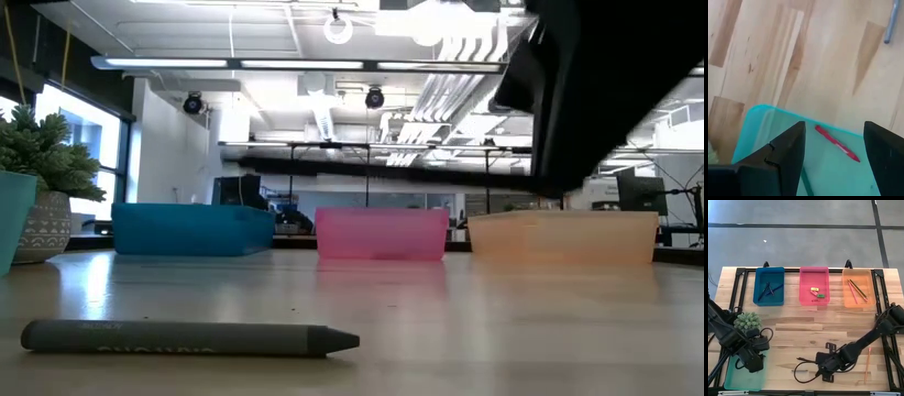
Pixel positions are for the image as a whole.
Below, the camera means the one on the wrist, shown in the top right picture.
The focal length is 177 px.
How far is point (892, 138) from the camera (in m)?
0.08
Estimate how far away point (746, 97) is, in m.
0.26
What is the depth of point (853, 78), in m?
0.27
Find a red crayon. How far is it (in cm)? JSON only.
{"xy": [837, 143], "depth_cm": 26.8}
